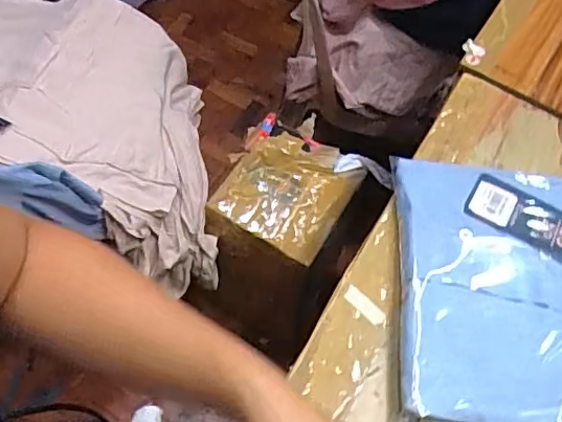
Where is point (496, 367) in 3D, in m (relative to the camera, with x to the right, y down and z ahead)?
(0.150, 0.108, 0.410)

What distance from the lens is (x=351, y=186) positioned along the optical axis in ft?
3.365

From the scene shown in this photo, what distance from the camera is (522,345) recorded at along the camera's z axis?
418 millimetres

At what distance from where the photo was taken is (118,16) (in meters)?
0.995

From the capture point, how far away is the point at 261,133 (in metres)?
1.057

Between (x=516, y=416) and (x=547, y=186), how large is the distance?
0.193 metres

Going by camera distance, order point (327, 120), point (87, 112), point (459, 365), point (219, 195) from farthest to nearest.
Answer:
point (327, 120) → point (219, 195) → point (87, 112) → point (459, 365)

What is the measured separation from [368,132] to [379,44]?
8.61 inches

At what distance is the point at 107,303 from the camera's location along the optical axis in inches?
13.56

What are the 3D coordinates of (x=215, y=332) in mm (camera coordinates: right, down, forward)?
(-36, 67, 334)

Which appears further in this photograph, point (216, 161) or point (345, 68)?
point (216, 161)

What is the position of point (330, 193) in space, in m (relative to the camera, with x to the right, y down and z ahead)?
(0.085, -0.031, 1.009)

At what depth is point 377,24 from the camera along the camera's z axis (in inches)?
39.00

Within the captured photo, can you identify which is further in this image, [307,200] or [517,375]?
[307,200]

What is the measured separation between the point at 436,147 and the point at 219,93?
1.206 m

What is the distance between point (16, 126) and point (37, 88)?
0.073 metres

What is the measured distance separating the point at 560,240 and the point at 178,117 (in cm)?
73.0

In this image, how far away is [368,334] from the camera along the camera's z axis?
1.425 ft

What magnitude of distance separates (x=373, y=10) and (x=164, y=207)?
484 mm

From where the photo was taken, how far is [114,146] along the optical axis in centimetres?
90.0

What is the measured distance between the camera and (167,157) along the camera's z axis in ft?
3.180

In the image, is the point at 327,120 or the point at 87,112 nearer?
the point at 87,112

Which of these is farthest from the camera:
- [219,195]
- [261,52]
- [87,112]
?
[261,52]
